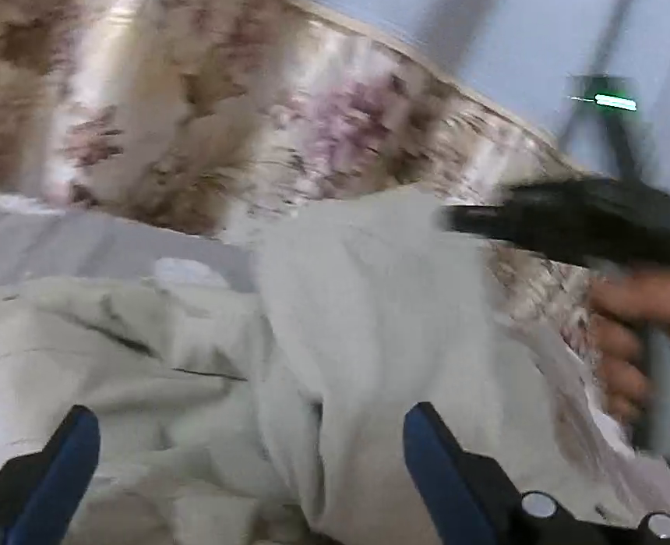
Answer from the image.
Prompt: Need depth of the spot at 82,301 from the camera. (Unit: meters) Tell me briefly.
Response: In camera coordinates, the spot at 82,301 has a depth of 0.215m.

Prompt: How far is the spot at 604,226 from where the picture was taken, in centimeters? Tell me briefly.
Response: The range from the camera to the spot at 604,226 is 22.3cm.

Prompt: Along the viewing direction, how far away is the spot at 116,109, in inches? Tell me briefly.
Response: Measured from the camera, the spot at 116,109 is 13.6in away.

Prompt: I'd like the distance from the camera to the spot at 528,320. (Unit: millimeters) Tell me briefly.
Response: The estimated depth of the spot at 528,320 from the camera is 736mm.

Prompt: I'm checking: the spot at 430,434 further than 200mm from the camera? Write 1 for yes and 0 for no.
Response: 0

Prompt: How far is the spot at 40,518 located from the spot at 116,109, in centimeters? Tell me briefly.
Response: The direct distance between the spot at 40,518 and the spot at 116,109 works out to 35.3cm.

